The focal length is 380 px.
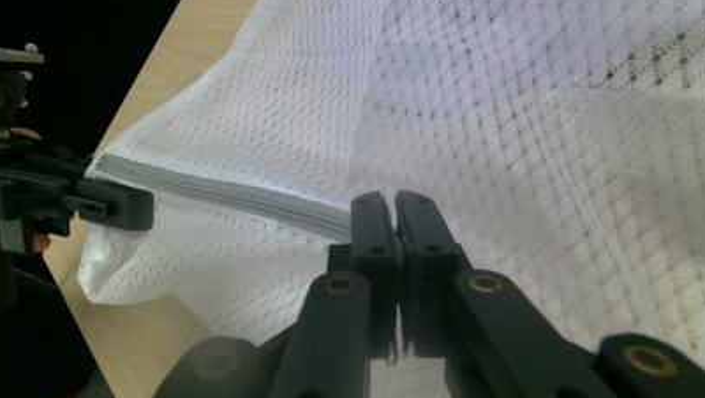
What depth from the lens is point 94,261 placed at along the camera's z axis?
19.3cm

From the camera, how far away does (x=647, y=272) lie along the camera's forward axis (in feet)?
0.41

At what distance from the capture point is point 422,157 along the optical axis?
0.570 feet

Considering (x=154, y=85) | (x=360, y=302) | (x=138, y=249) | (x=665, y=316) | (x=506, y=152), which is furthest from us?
(x=154, y=85)

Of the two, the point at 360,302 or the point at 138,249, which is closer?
the point at 360,302

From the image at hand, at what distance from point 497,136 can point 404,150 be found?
0.138ft

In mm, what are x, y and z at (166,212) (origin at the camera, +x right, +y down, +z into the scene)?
(-98, 7, 202)

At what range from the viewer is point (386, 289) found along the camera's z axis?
7.6cm

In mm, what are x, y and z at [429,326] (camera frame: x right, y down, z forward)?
(15, 25, 76)

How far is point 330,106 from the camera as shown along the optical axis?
8.37 inches

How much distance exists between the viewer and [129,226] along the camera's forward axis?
7.80 inches

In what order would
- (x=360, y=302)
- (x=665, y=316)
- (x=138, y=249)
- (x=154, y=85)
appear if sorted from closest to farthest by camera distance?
(x=360, y=302), (x=665, y=316), (x=138, y=249), (x=154, y=85)

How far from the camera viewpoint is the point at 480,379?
62mm

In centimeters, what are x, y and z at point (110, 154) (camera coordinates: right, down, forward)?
(-13.0, -2.4, 20.5)

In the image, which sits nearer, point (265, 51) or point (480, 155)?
point (480, 155)

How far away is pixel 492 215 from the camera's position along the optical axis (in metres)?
0.15

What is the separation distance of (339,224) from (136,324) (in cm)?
22.6

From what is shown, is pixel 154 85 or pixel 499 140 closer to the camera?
pixel 499 140

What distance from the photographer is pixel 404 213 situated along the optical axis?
9.1 centimetres

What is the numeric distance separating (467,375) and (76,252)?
430mm

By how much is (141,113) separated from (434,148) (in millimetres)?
376

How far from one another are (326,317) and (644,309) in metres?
0.11

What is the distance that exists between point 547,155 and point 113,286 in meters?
0.21
